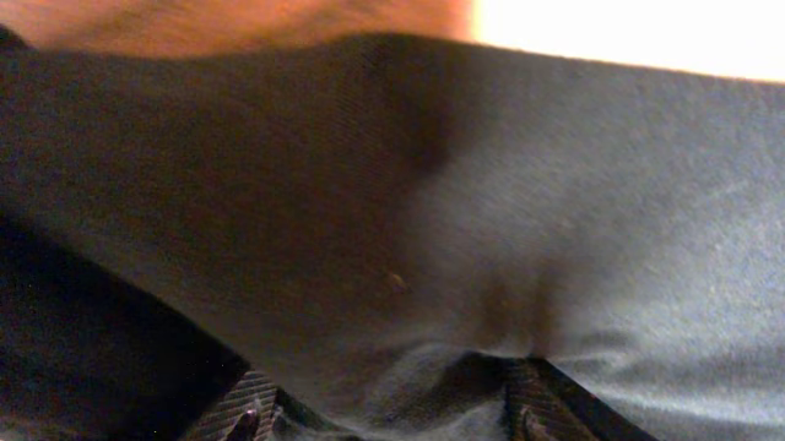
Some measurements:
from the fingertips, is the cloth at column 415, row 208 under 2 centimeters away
No
